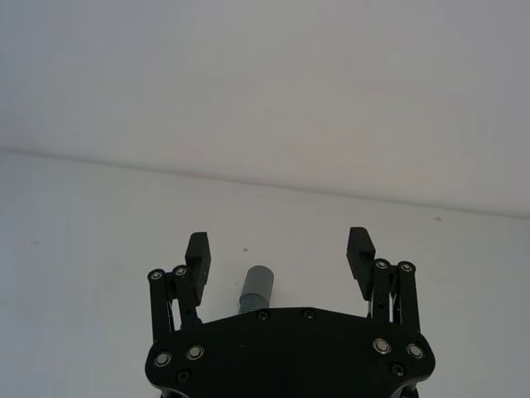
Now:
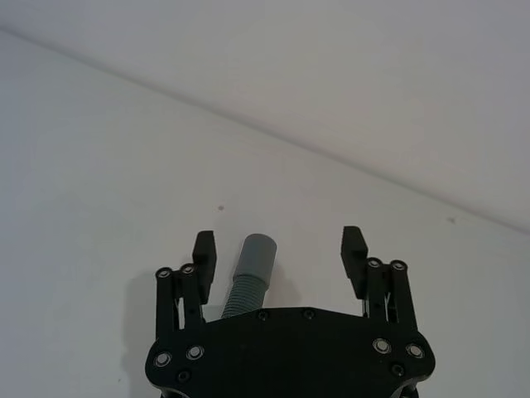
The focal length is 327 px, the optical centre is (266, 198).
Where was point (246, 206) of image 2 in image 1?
[259, 250]
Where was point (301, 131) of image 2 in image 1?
[290, 182]
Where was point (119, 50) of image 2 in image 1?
[128, 152]
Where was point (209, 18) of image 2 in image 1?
[198, 113]
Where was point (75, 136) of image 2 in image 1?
[109, 225]
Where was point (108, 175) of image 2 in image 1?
[143, 249]
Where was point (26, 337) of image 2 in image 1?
[113, 382]
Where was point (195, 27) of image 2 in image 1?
[188, 122]
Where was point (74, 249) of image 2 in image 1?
[131, 312]
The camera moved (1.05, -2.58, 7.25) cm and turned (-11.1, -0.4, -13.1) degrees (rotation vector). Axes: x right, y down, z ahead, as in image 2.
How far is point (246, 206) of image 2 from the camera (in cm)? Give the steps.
Match in image 1: (259, 250)
Lens distortion: small
With the camera's turn undone = (259, 250) rotated by (11.1, 0.4, 13.1) degrees = (257, 184)
Shift in y = 184 - 206 = -22 px
Pixels from centre = 184 - 198 = -14 px
Depth = (focal length * move down - pixels from centre * move ahead) / shift = (327 * (-2.58) - (-14) * 7.25) / (-22) = (-843.66 - (-101.5)) / (-22) = -742.16 / (-22) = 33.7 cm
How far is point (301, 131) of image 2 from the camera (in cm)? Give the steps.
Match in image 1: (290, 182)
Lens distortion: small
With the camera's turn undone = (290, 182) rotated by (11.1, 0.4, 13.1) degrees = (303, 124)
Shift in y = 124 - 131 = -7 px, too small to triangulate
Depth ~ 43.9 cm
